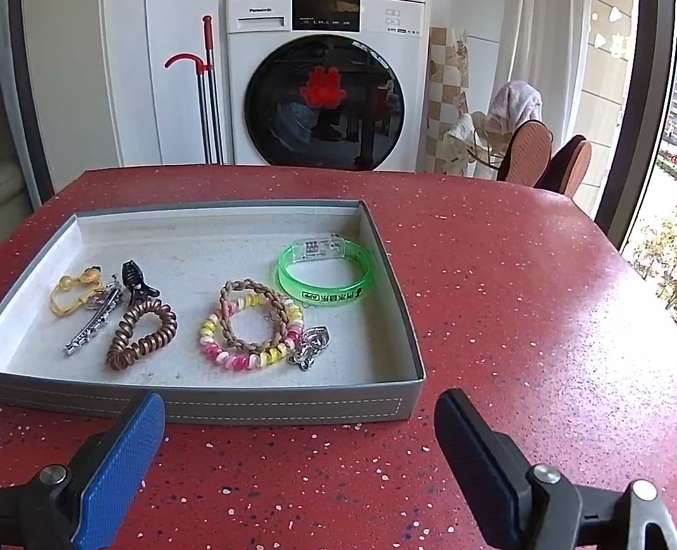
Answer this for the image: pixel (39, 19) closer to the camera than pixel (280, 396)? True or false?
Answer: false
What's the distance from my viewpoint to pixel (172, 370)?
Answer: 225 mm
From where this photo was taken, how far away is pixel (374, 164)?
Answer: 1259 mm
At what distance from the camera does pixel (452, 539) appear?
Answer: 155 mm
how far away is pixel (172, 370) from pixel (197, 54)
Answer: 992 mm
How far is pixel (197, 54) from me, looking through this camera?
Answer: 900 mm
How much distance separates the camera from pixel (347, 103)?
Answer: 1129 mm
